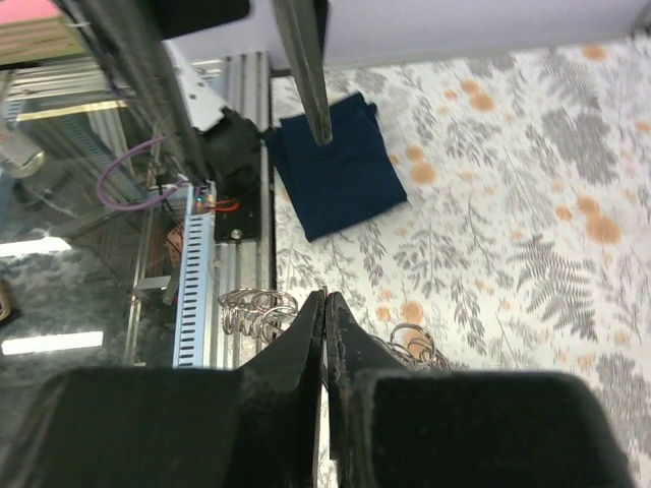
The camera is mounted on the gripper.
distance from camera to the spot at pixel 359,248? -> 57.2 cm.
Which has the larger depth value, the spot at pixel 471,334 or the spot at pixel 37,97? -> The spot at pixel 37,97.
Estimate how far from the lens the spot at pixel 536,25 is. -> 74.4 cm.
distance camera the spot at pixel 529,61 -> 70.5 cm.
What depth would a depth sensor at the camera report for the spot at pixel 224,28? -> 71.9 cm.
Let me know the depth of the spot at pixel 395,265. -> 55.7 cm.
